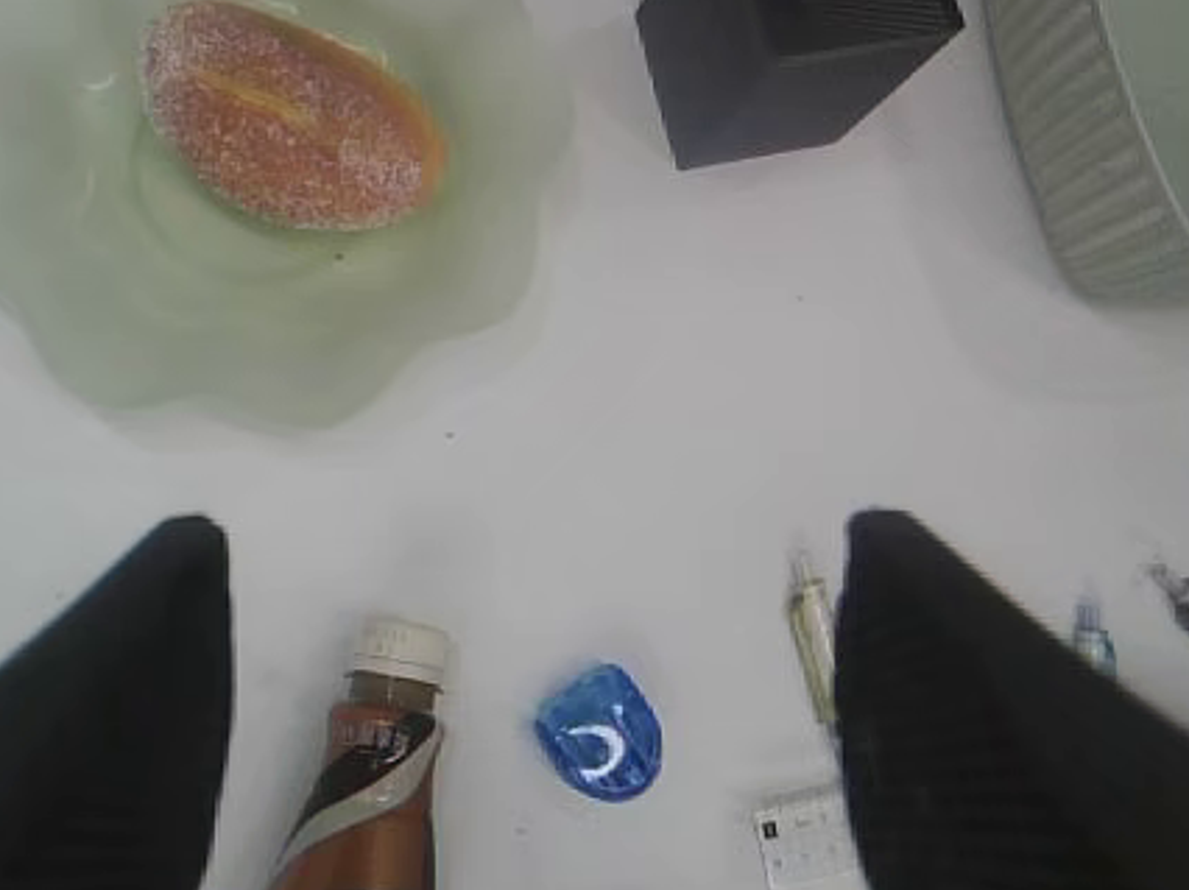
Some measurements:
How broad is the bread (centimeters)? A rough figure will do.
6 centimetres
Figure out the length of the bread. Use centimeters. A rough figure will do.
11 centimetres
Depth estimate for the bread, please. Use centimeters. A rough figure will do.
46 centimetres
